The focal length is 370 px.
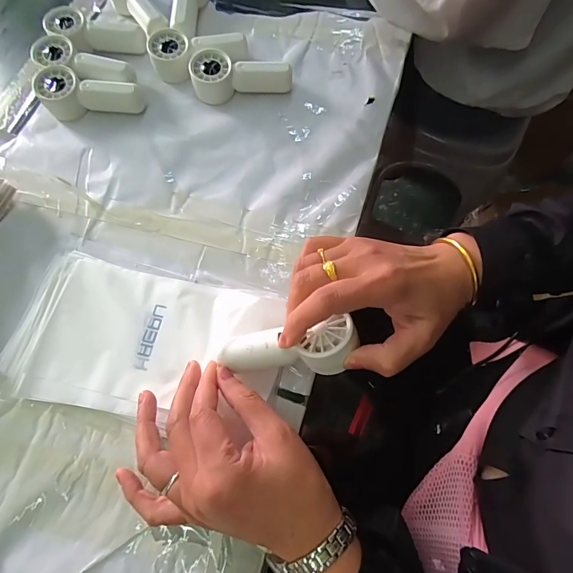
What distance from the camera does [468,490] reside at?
0.30 metres

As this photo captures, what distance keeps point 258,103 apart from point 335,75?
99mm

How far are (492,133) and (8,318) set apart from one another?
0.81 meters

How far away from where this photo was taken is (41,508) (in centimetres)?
28.3

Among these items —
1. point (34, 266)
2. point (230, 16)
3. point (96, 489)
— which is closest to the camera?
point (96, 489)

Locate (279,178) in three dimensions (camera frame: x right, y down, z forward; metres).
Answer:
(-0.007, -0.113, 0.391)

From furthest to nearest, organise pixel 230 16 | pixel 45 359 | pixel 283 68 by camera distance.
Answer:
pixel 230 16
pixel 283 68
pixel 45 359

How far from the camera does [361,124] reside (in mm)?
409

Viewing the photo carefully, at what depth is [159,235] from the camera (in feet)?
1.20

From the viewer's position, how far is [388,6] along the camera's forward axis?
459 mm

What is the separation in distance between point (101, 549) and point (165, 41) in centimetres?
49.6

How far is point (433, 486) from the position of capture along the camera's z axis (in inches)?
12.95

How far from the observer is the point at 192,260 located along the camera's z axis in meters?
0.36

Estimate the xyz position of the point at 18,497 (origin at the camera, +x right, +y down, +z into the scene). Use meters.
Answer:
(-0.204, 0.161, 0.284)

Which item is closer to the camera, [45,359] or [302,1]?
[45,359]

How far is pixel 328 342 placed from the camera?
267 mm

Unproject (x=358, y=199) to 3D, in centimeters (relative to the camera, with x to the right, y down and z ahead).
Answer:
(7.3, -8.8, 37.8)

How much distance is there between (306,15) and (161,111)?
230 millimetres

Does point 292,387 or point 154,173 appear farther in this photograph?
point 154,173

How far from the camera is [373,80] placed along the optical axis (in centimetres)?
43.6

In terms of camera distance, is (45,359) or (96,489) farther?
(45,359)

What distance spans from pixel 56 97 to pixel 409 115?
1.969 feet

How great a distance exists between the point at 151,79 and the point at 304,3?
0.23 metres
